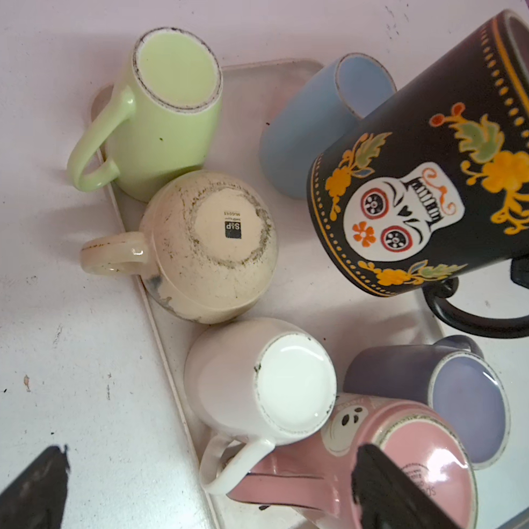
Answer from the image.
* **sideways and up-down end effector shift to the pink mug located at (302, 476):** Right: 0.055 m; down: 0.112 m.
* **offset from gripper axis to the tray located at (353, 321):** Right: 0.138 m; down: 0.112 m.
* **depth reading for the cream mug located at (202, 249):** 0.216 m.
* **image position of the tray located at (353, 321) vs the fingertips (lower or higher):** Higher.
